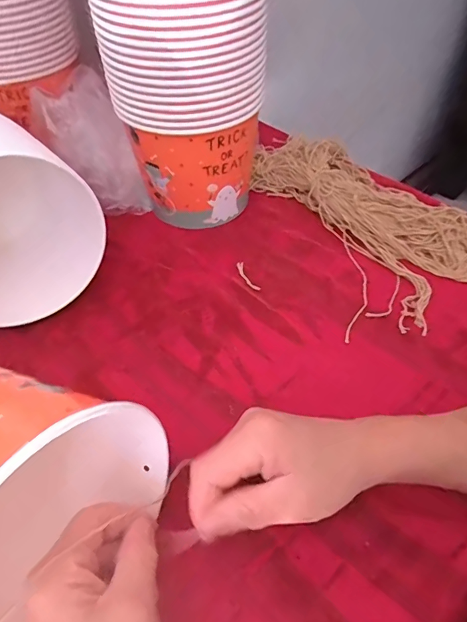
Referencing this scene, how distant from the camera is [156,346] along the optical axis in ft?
1.364

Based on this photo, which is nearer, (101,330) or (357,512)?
(357,512)

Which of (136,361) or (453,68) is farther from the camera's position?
(453,68)

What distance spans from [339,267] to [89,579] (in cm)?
37.5

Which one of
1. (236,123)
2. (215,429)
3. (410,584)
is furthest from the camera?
(236,123)

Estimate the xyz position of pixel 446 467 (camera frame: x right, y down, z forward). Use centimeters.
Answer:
(13.6, 9.9, 27.3)

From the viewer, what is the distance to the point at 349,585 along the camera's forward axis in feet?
0.934

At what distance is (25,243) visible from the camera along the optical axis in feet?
1.637

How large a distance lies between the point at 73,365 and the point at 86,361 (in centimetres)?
1.2

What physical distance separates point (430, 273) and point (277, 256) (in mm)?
168

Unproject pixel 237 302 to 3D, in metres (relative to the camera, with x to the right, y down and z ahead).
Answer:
(0.004, -0.009, 0.445)

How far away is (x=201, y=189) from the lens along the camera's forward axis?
1.601 feet

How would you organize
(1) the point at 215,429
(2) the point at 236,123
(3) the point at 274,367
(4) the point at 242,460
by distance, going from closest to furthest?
(4) the point at 242,460
(1) the point at 215,429
(3) the point at 274,367
(2) the point at 236,123

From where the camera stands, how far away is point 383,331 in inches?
16.63

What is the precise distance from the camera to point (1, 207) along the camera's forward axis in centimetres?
46.4

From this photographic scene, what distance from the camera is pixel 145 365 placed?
40.2 centimetres

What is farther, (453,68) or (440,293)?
(453,68)

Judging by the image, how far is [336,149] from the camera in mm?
621

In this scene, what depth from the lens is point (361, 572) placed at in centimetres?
29.0

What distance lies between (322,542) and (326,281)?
0.850ft

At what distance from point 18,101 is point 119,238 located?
22.2cm

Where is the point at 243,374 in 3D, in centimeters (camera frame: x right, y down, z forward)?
(0.9, 5.8, 39.0)

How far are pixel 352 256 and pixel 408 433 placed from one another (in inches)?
10.55
